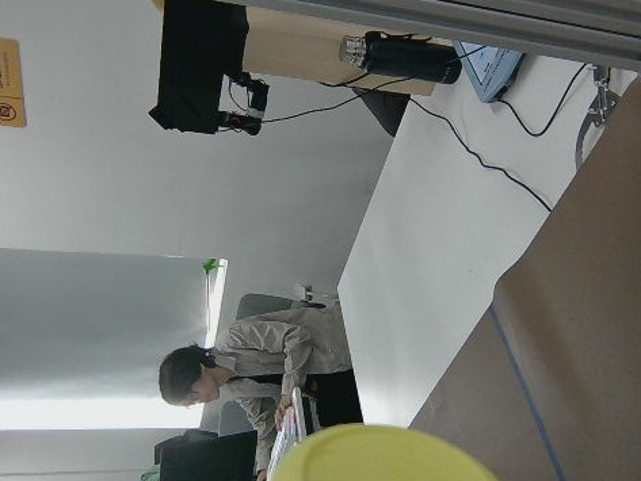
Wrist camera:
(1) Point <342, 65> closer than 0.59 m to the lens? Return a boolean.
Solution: false
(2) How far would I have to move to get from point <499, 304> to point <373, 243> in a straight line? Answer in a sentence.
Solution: Point <499, 304> and point <373, 243> sit about 0.78 m from each other.
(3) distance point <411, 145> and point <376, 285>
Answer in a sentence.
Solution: distance from point <411, 145> to point <376, 285> is roughly 0.36 m
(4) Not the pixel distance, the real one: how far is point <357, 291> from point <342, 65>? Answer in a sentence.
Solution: Point <342, 65> lies at a distance from point <357, 291> of about 0.66 m.
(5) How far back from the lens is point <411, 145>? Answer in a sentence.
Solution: In this image, the depth of point <411, 145> is roughly 1.38 m.
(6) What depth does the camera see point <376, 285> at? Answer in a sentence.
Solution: The camera is separated from point <376, 285> by 1.54 m.
